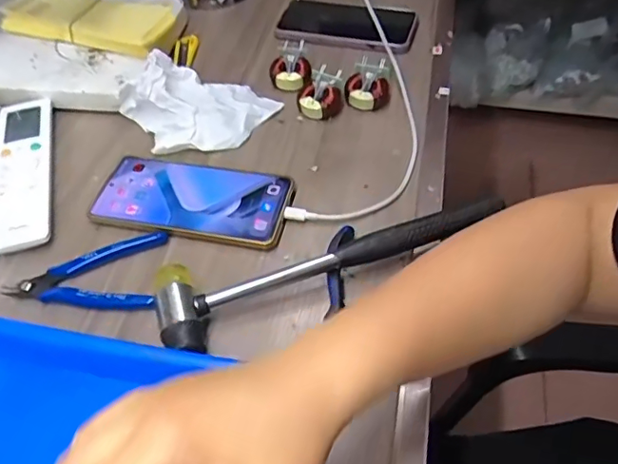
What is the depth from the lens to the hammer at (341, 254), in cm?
39.9
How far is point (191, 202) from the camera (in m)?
0.45
